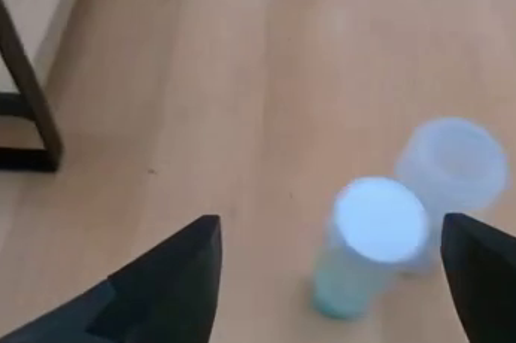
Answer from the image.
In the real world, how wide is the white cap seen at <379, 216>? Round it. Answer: ~3 centimeters
